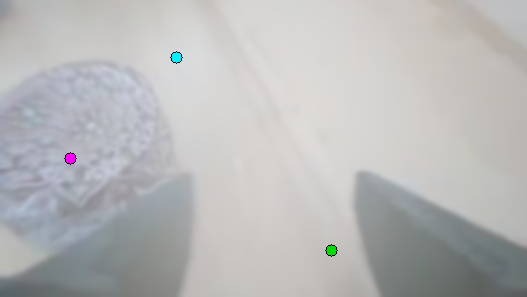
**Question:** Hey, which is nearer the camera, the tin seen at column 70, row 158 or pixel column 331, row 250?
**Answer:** That would be the tin seen at column 70, row 158.

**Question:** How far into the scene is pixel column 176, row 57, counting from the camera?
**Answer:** The depth is 19.2 centimeters.

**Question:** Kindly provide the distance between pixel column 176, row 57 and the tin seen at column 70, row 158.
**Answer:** About 9.8 centimeters apart.

